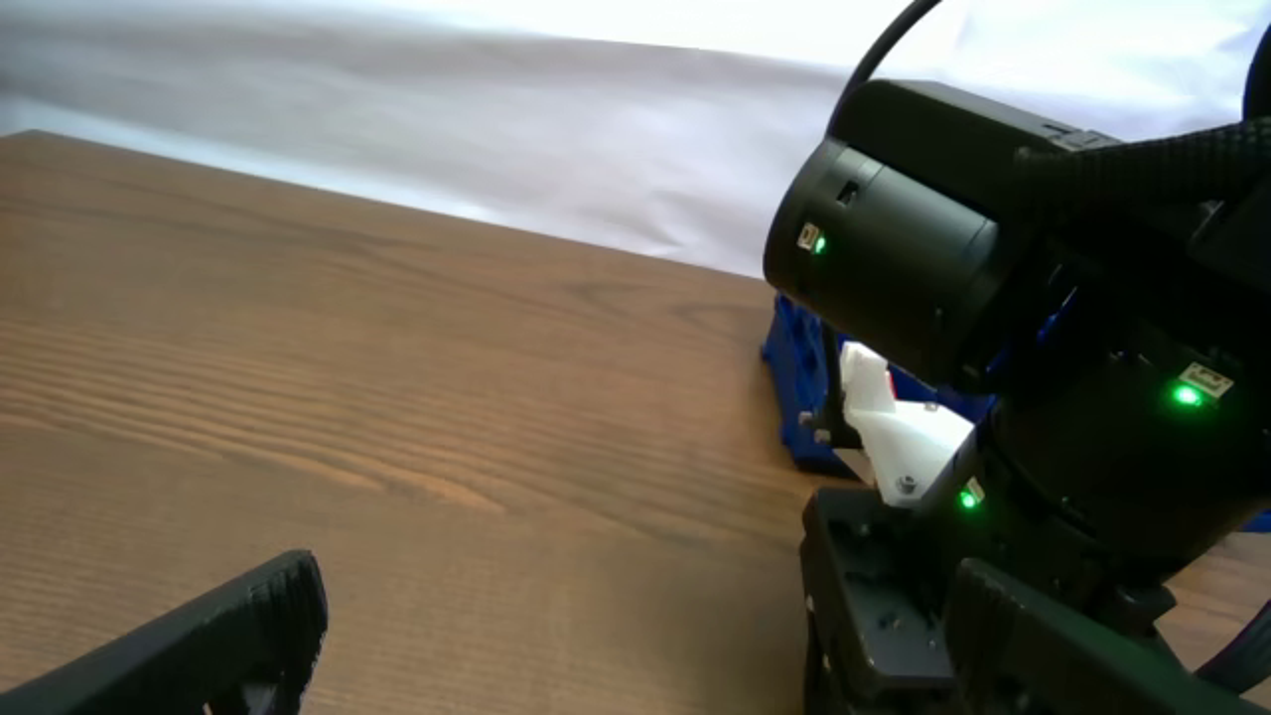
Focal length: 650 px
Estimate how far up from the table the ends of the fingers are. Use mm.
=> I'd estimate 164 mm.
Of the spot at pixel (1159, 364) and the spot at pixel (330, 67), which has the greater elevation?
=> It's the spot at pixel (1159, 364).
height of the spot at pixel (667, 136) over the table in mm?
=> It's 115 mm up.
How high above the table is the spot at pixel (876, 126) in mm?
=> It's 219 mm up.
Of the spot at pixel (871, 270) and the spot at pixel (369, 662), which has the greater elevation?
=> The spot at pixel (871, 270) is higher.
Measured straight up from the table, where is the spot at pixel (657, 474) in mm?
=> Its height is 0 mm.
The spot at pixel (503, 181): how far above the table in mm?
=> It's 44 mm up.
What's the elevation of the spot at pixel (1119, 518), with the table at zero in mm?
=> Its height is 160 mm.
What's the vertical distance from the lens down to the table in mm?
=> It's 245 mm up.
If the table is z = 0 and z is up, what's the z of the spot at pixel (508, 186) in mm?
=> It's 40 mm up.
